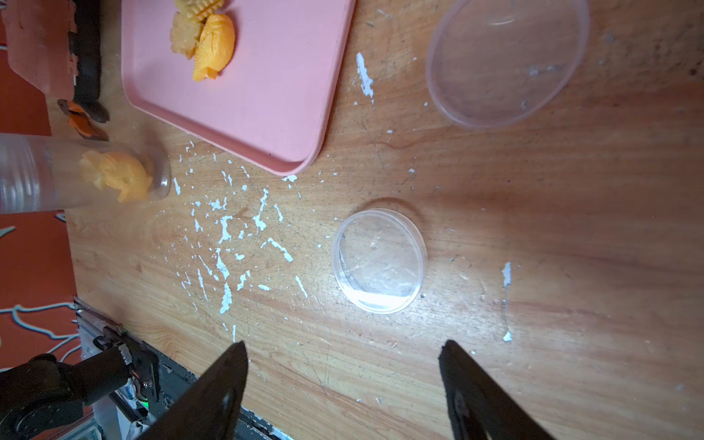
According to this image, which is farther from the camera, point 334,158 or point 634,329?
point 334,158

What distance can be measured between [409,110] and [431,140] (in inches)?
0.88

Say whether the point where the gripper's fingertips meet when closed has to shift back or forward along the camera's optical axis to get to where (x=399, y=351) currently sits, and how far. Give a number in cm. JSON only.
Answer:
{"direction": "forward", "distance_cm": 7.5}

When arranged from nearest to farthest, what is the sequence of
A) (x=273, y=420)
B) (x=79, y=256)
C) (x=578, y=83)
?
1. (x=578, y=83)
2. (x=273, y=420)
3. (x=79, y=256)

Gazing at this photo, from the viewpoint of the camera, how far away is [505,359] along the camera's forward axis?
0.138 m

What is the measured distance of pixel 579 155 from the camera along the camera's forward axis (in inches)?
4.46

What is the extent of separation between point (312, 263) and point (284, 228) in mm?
38

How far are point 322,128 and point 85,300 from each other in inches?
27.49

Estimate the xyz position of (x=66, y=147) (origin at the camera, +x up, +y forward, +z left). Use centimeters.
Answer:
(6.0, 23.6, 26.7)

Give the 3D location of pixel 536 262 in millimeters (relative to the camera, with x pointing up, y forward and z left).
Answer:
(-23, 126, -98)

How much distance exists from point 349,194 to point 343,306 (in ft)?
0.266

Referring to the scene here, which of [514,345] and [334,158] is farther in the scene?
[334,158]

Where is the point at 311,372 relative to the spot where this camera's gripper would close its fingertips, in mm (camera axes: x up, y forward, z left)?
(-78, 120, 30)

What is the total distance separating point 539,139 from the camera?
120mm

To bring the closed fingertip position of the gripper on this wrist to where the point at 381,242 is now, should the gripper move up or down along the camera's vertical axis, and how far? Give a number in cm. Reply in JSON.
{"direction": "up", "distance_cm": 3.3}

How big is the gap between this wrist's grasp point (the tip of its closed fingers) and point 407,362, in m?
0.095

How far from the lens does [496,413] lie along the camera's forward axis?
6.3 cm

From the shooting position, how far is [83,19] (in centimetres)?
32.7

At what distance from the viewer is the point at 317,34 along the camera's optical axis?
172 mm

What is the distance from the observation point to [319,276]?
0.652ft

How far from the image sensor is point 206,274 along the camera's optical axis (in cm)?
28.2

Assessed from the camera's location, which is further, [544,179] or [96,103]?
[96,103]

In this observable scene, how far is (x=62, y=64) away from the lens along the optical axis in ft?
1.076

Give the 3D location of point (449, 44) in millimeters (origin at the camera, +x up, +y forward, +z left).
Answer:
(86, 134, -57)

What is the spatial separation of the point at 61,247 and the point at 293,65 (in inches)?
29.31

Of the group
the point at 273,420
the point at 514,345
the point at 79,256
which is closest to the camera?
the point at 514,345

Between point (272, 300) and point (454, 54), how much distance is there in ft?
0.733
